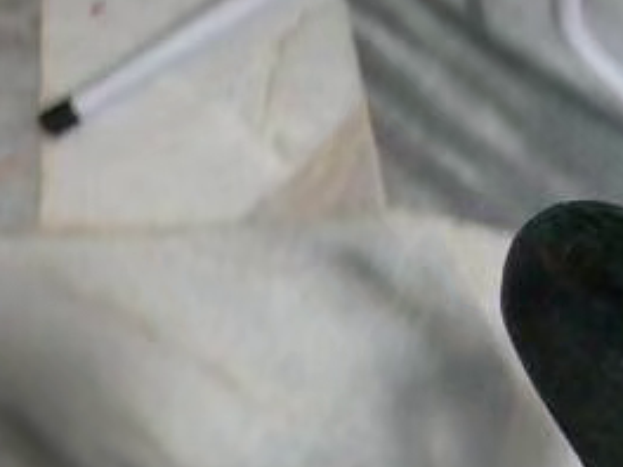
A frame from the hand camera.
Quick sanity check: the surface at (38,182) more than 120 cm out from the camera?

no

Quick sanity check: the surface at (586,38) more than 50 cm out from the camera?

yes

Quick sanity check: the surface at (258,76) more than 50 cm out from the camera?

yes

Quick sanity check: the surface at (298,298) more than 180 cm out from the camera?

no

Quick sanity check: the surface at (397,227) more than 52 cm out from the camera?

yes

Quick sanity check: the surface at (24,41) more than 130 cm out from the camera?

no

